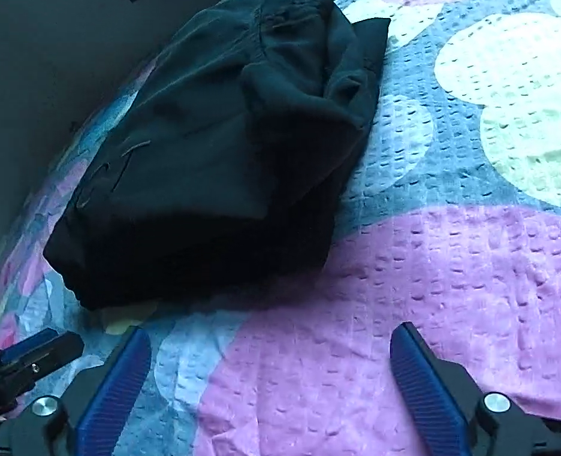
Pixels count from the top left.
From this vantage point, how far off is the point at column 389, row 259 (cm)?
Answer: That's 14.7 centimetres.
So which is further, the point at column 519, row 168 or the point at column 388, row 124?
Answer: The point at column 388, row 124, I'd say.
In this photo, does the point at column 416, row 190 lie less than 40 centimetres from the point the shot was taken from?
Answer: Yes.
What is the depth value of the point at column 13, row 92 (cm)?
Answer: Close to 99.9 centimetres.
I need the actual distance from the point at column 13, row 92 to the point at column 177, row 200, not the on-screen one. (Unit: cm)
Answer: 131.1 centimetres or so.
